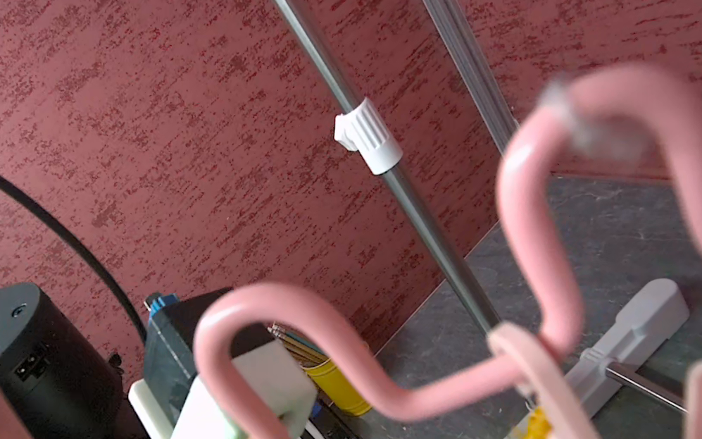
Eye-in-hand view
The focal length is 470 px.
pixel (412,328)/pixel (655,12) farther from lens ... pixel (412,328)
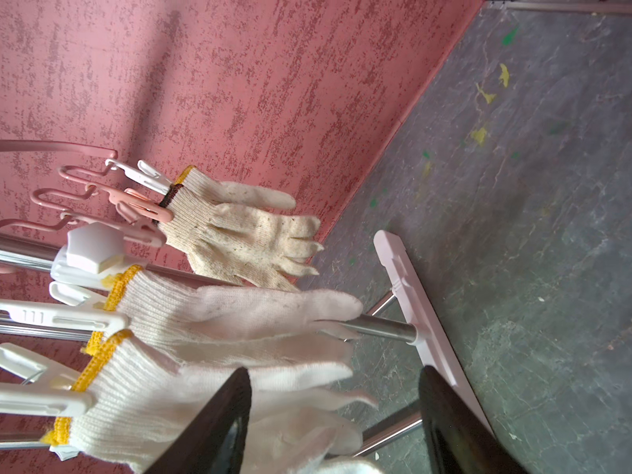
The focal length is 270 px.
pixel (307,254)/pixel (389,212) farther from lens ... pixel (389,212)
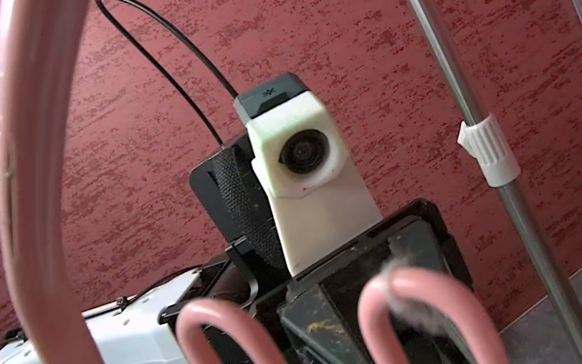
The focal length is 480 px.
pixel (535,254)/pixel (82,64) farther from lens ... pixel (82,64)
